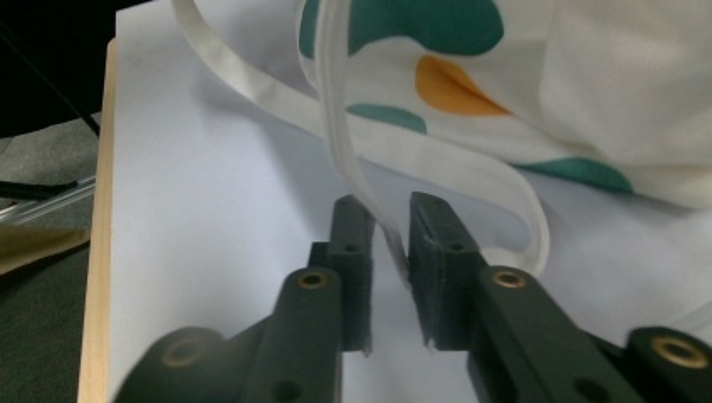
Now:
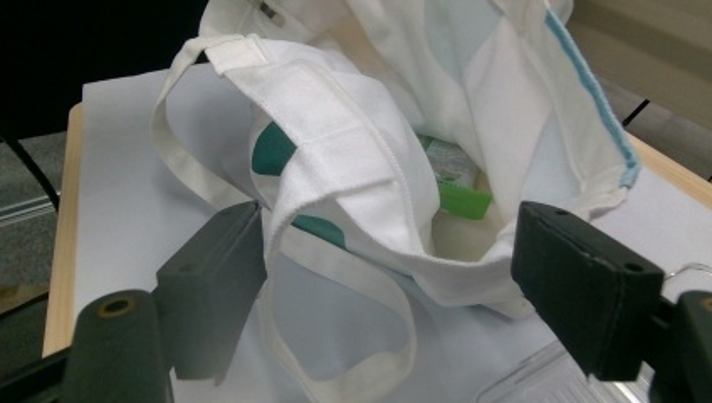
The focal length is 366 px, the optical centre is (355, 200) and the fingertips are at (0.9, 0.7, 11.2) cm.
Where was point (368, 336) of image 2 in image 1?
[472, 232]
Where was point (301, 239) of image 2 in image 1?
[369, 131]
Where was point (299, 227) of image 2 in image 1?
[367, 116]
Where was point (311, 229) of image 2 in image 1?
[382, 115]
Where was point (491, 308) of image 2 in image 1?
[654, 197]
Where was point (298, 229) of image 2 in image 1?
[365, 119]
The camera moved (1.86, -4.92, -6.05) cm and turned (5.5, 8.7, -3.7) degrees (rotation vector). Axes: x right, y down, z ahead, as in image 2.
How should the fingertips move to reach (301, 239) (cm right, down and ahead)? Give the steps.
In image 1: (369, 131)
Lens distortion: small
Corrected for the turn = (369, 131) rotated by (-5.5, -8.7, 3.7) degrees = (317, 166)
Shift in y = 166 - 239 = -73 px
Pixels from centre = 166 - 200 = -34 px
Depth = (focal length * move down - pixels from centre * move ahead) / shift = (366 * (-4.92) - (-34) * (-6.05)) / (-73) = (-1800.72 - 205.7) / (-73) = -2006.42 / (-73) = 27.5 cm
Right of the camera = (x - centre x) * depth / focal length = (301 - 355) * 27.5 / 366 = -4.1 cm
Down from the camera = (y - centre y) * depth / focal length = (239 - 200) * 27.5 / 366 = 2.9 cm
From the fingertips = (right, down, depth) - fingertips = (-4.1, 2.9, 27.5) - (0.9, 0.7, 11.2) = (-5.0, 2.2, 16.3) cm
Between the fingers? no
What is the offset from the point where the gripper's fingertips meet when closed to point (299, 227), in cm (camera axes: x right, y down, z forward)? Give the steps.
In image 1: (367, 116)
Lens distortion: small
Corrected for the turn = (367, 116) rotated by (-5.5, -8.7, 3.7) degrees = (316, 151)
Shift in y = 151 - 227 = -76 px
Pixels from centre = 151 - 200 = -49 px
Depth = (focal length * move down - pixels from centre * move ahead) / shift = (366 * (-4.92) - (-49) * (-6.05)) / (-76) = (-1800.72 - 296.45) / (-76) = -2097.17 / (-76) = 27.6 cm
Right of the camera = (x - centre x) * depth / focal length = (299 - 355) * 27.6 / 366 = -4.2 cm
Down from the camera = (y - centre y) * depth / focal length = (227 - 200) * 27.6 / 366 = 2.0 cm
From the fingertips = (right, down, depth) - fingertips = (-4.2, 2.0, 27.6) - (0.9, 0.7, 11.2) = (-5.1, 1.3, 16.4) cm
Between the fingers? no
